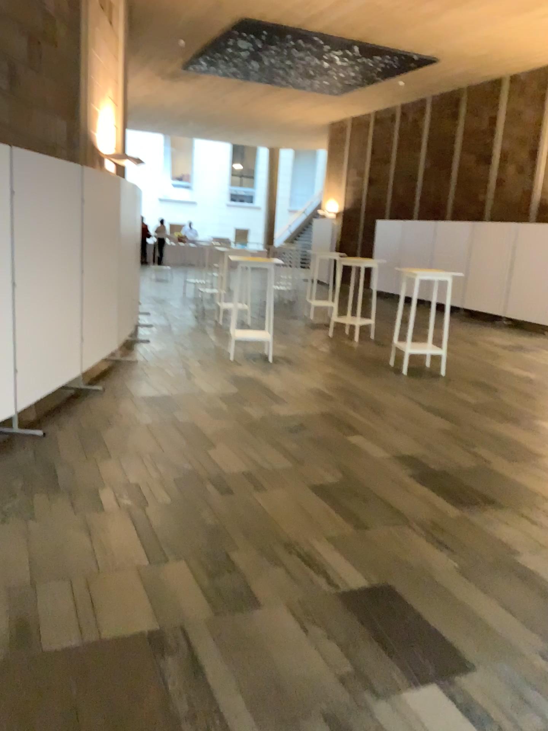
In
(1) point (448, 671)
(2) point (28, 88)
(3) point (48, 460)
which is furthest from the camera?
(2) point (28, 88)

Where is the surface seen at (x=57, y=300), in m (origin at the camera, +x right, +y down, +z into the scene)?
(-1.71, -0.50, 4.76)

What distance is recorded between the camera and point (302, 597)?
8.59 feet

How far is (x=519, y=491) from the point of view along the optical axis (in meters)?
3.88

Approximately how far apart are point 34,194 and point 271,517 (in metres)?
2.78

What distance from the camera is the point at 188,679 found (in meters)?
2.09

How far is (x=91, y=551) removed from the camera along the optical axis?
9.36 ft

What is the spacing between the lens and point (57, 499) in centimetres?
335

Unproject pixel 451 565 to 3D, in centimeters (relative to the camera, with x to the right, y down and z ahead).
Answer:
(85, 98, 294)

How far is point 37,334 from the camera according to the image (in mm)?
4473

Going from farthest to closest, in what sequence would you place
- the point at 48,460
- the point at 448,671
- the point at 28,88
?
the point at 28,88 → the point at 48,460 → the point at 448,671

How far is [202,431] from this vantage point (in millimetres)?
4633

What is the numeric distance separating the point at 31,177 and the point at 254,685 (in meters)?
3.56

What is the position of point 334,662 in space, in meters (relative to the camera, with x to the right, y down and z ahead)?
(0.22, 1.09, 2.22)

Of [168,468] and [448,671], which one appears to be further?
[168,468]

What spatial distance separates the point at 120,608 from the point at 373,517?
1534mm

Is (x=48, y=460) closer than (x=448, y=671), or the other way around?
(x=448, y=671)

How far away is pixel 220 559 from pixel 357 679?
0.92 metres

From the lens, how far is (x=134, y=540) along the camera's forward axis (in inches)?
117

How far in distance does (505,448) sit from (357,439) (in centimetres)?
113

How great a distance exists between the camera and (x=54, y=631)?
2293 millimetres

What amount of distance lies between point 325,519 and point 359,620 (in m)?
0.89
